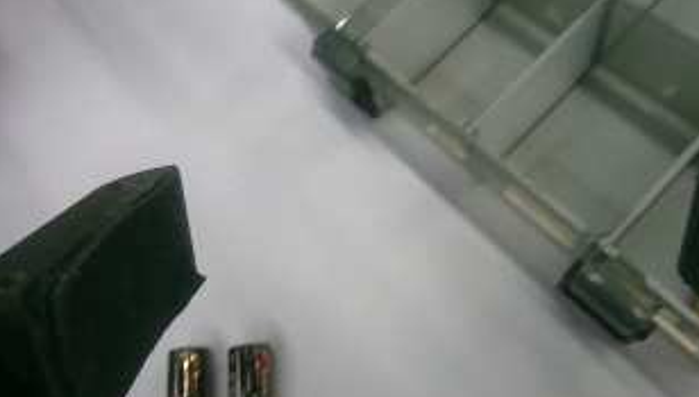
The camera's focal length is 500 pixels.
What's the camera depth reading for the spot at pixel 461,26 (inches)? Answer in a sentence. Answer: The spot at pixel 461,26 appears at a camera distance of 7.5 inches.
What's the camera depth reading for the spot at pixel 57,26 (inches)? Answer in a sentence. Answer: The spot at pixel 57,26 appears at a camera distance of 10.5 inches.
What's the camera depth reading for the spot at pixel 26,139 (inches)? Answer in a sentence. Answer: The spot at pixel 26,139 appears at a camera distance of 9.8 inches.
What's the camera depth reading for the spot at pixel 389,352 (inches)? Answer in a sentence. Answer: The spot at pixel 389,352 appears at a camera distance of 6.6 inches.
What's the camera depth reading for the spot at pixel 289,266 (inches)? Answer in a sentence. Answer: The spot at pixel 289,266 appears at a camera distance of 7.4 inches.
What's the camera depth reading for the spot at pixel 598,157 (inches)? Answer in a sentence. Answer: The spot at pixel 598,157 appears at a camera distance of 6.5 inches.
